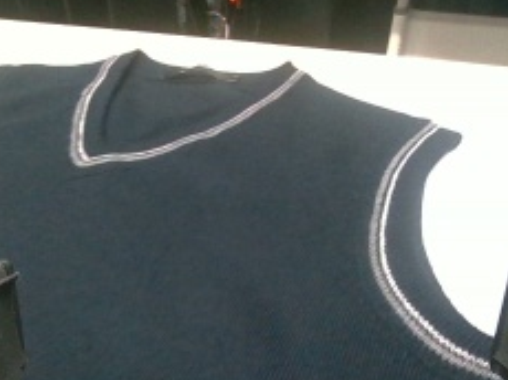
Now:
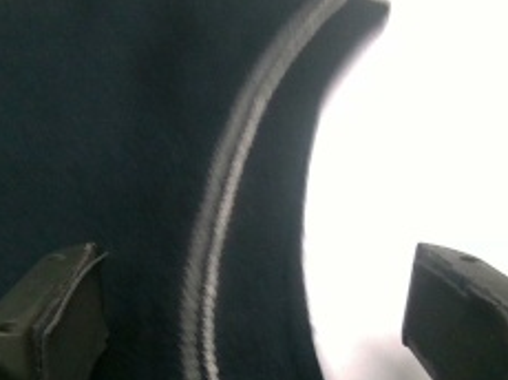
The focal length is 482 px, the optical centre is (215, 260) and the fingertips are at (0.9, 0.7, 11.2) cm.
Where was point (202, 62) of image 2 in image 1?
[358, 158]
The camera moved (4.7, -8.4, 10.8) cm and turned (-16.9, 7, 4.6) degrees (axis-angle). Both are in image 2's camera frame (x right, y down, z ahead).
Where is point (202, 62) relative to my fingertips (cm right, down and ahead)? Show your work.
Same point in image 1: (358, 158)
Lens distortion: small
Without the rotation = (358, 158) rotated by (16.9, -7, -4.6) degrees = (293, -10)
Parallax in x = 293 - 202 = 91 px
Pixels from centre = 293 - 215 = 78 px
Depth = (focal length * move right - pixels from centre * move ahead) / parallax = (482 * 4.7 - 78 * 10.8) / 91 = (2265.4 - 842.4) / 91 = 1423 / 91 = 15.6 cm
Right of the camera = (x - centre x) * depth / focal length = (202 - 215) * 15.6 / 482 = -0.4 cm
Down from the camera = (y - centre y) * depth / focal length = (62 - 260) * 15.6 / 482 = -6.4 cm
Offset = (right, down, depth) - fingertips = (-0.4, -6.4, 15.6) - (0.9, 0.7, 11.2) = (-1.3, -7.1, 4.4) cm
Between the fingers? no
